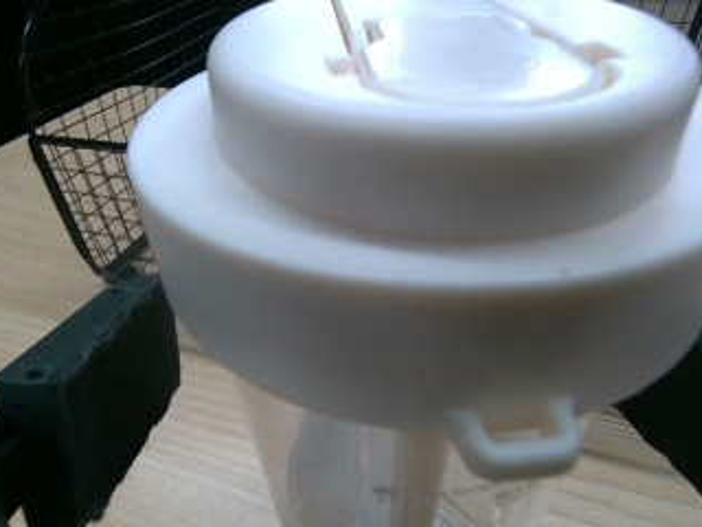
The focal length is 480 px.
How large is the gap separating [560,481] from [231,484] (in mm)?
134

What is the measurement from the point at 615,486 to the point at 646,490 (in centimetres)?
1.1

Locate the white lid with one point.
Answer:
(453, 198)

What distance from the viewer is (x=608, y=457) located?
0.200 m

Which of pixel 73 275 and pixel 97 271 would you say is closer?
pixel 97 271

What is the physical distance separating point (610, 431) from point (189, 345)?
208mm

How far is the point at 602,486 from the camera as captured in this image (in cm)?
19.1

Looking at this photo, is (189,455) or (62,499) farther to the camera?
(189,455)

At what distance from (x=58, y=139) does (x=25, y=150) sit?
0.957 feet

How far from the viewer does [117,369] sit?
6.8 centimetres

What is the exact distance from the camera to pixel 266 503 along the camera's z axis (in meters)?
0.189

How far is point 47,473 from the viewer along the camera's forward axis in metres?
0.060

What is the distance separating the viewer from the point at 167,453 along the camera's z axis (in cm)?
20.7

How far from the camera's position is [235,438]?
8.31 inches

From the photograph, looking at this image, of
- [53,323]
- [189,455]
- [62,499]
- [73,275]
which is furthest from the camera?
[73,275]

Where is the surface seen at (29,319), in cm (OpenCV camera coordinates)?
(-18.8, 3.3, 27.4)

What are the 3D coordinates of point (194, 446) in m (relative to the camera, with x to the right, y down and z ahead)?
(-0.069, 0.081, 0.209)

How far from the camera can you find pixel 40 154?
0.236m
